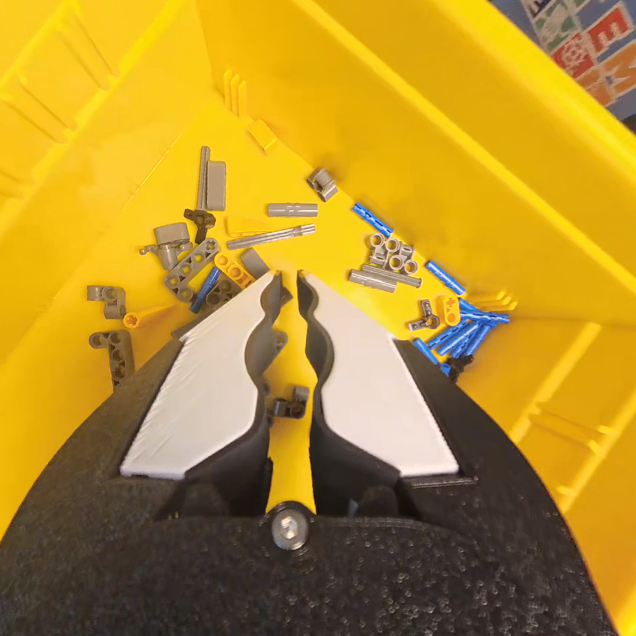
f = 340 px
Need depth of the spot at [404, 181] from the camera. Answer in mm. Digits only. 133
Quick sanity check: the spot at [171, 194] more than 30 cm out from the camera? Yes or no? No.
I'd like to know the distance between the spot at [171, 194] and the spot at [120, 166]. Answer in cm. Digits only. 2.4
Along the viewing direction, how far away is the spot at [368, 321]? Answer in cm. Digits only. 10.5
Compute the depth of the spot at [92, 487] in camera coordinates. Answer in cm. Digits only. 5.9
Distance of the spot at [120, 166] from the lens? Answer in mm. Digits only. 137
